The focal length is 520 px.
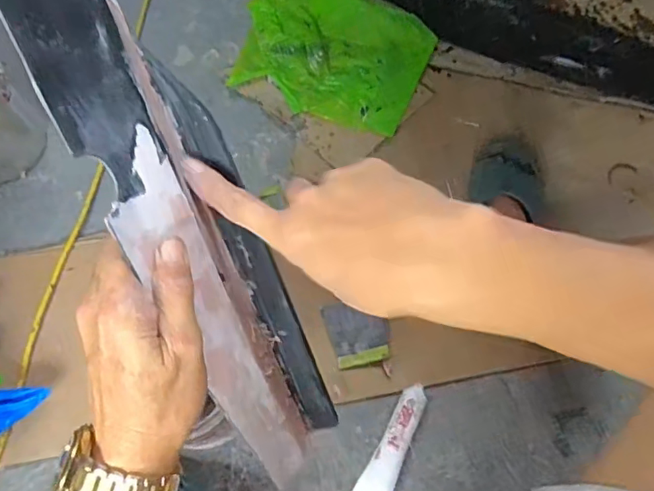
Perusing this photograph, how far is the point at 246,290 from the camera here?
0.355 metres

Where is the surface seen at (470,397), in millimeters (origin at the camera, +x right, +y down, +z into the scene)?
(211, 223, 775)

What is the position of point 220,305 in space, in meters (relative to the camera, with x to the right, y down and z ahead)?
(-0.065, 0.037, 0.320)

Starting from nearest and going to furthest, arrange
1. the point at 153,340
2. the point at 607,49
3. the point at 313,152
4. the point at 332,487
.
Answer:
the point at 153,340
the point at 332,487
the point at 313,152
the point at 607,49

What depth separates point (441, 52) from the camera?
3.443 feet

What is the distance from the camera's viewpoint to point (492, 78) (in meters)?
1.027

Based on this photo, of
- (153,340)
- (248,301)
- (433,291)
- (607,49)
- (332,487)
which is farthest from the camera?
(607,49)

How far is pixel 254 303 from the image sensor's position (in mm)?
361

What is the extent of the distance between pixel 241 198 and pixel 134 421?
0.129 meters

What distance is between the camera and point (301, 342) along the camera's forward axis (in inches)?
14.55

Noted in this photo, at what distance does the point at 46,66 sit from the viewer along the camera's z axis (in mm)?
236

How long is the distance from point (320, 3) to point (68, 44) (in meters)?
0.886

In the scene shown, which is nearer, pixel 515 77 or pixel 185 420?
pixel 185 420

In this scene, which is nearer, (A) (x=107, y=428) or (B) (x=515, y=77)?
(A) (x=107, y=428)

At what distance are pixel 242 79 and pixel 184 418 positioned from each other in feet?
2.726

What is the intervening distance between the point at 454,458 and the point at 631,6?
3.268 ft

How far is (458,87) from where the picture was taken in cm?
102.5

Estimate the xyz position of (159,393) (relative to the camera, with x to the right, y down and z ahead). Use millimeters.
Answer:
(-83, 73, 258)

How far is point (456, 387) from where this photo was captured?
775mm

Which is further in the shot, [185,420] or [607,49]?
[607,49]

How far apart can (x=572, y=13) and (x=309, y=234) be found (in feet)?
3.564

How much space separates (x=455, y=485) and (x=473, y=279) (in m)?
0.606

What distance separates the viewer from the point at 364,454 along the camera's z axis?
0.746 m
